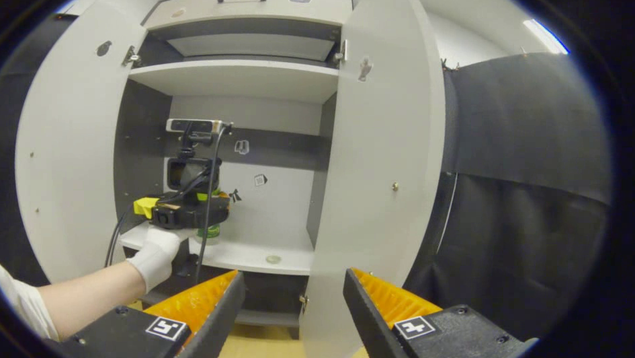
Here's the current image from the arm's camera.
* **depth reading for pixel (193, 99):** 581 mm
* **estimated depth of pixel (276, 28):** 405 mm
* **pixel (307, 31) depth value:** 424 mm
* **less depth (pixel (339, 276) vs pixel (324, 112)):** Pixel (339, 276)
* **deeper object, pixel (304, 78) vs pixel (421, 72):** Pixel (304, 78)
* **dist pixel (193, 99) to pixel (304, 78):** 415 mm
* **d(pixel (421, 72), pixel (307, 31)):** 437 mm
